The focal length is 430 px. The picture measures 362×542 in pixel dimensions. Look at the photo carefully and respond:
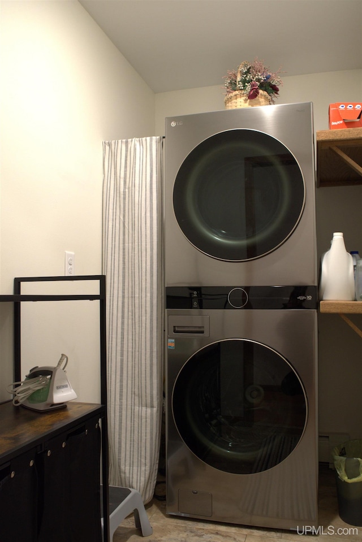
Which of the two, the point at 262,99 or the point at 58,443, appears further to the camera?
the point at 262,99

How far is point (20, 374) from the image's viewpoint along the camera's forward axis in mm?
1527

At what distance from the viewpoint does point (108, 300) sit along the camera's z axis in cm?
215

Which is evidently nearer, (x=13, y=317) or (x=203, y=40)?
(x=13, y=317)

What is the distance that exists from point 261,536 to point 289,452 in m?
0.37

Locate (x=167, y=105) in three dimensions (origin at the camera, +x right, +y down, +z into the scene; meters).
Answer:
(-0.10, -1.15, 2.96)

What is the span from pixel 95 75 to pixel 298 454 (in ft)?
6.67

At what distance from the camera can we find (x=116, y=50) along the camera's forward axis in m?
2.42

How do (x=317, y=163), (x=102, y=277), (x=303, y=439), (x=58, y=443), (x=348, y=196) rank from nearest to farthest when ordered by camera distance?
(x=58, y=443) < (x=102, y=277) < (x=303, y=439) < (x=317, y=163) < (x=348, y=196)

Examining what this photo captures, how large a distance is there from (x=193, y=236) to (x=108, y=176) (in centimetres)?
60

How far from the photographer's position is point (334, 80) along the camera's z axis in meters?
2.68

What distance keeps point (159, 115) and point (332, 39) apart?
1.19m

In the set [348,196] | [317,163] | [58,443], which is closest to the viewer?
[58,443]

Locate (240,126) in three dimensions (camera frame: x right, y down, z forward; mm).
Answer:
(266, -650, 1916)

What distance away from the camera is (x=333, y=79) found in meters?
2.68

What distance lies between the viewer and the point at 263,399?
1.85m

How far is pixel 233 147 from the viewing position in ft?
6.31

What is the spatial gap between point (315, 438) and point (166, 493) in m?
0.72

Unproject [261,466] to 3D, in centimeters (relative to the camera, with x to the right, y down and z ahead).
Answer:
(34, 84, 183)

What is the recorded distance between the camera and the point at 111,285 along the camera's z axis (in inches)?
84.7

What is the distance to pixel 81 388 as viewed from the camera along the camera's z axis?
78.1 inches

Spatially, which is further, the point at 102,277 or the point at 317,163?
the point at 317,163

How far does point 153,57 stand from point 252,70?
705 millimetres
